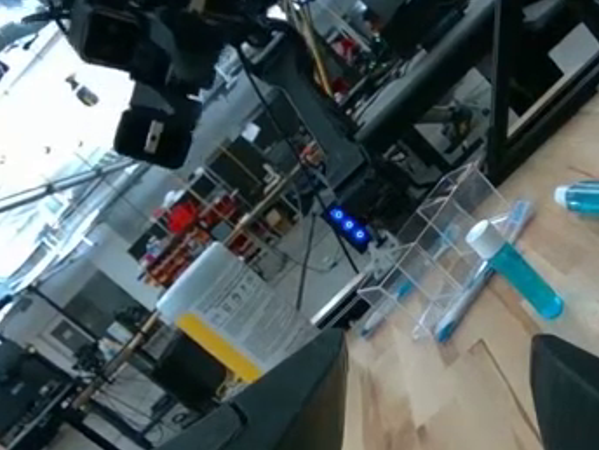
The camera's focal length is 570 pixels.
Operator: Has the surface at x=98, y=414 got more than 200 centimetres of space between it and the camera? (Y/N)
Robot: Y
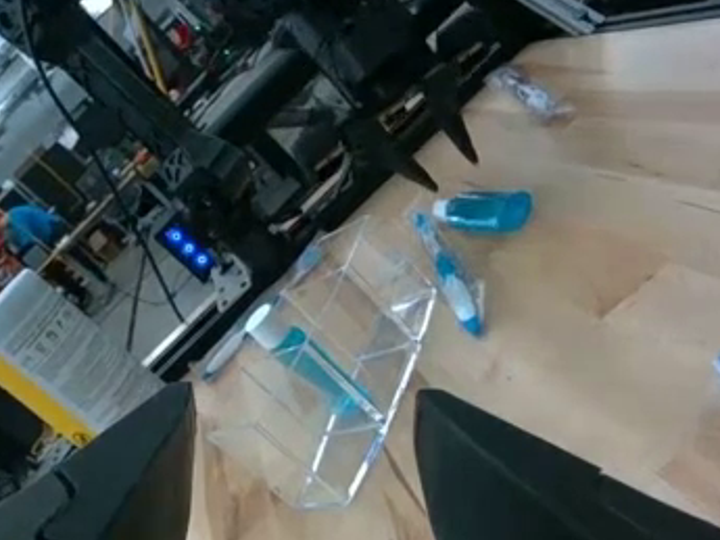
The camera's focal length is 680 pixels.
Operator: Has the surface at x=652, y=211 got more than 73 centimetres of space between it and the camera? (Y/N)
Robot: N
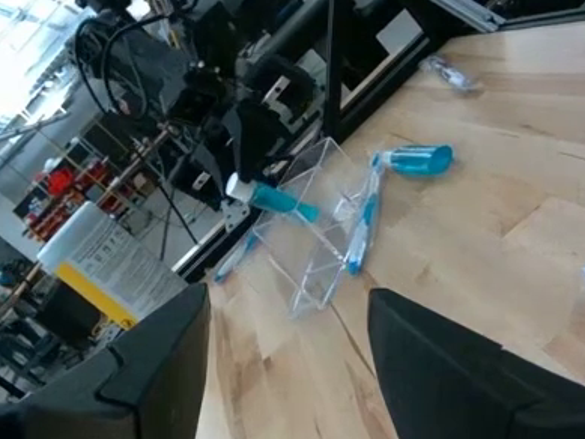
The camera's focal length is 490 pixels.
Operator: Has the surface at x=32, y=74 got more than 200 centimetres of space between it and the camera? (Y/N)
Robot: Y
